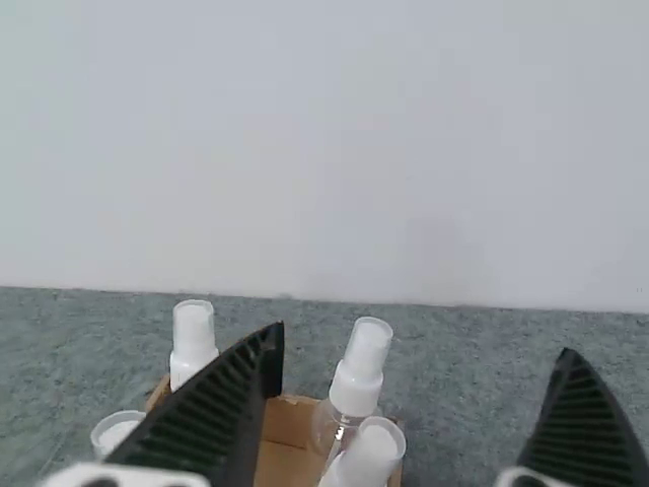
Find the difference in distance from the camera, the spot at pixel x=390, y=94 versus the spot at pixel x=556, y=424.
Just about 9.9 inches.
Find the difference in distance from the camera, the spot at pixel x=431, y=347 versus the spot at pixel x=310, y=107.
Just about 2.2 inches.
Find the difference in distance from the camera, the spot at pixel x=400, y=325 versus the spot at pixel x=599, y=81.
Just about 3.5 inches.
From the camera, how far is the spot at pixel x=85, y=172?
The depth is 15.0 inches.
I'm wondering how far the spot at pixel x=599, y=81 is from the spot at pixel x=400, y=325.
Roughly 9.8 inches.
